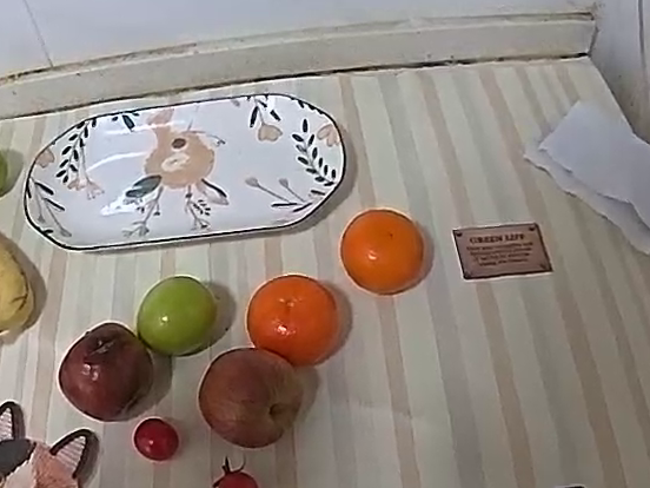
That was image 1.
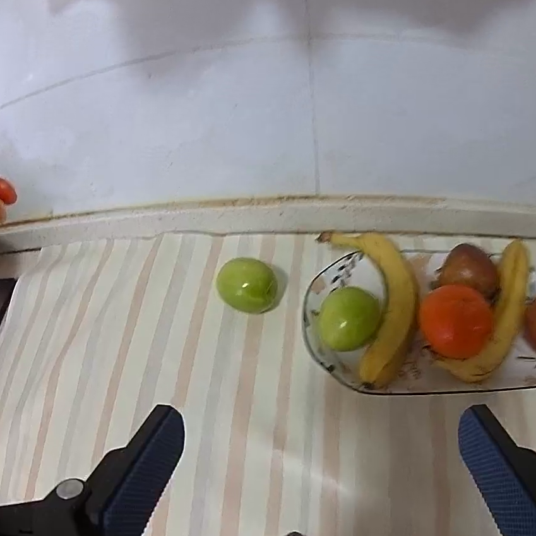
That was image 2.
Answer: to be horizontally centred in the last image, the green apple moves left.
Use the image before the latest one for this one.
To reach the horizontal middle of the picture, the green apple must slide right.
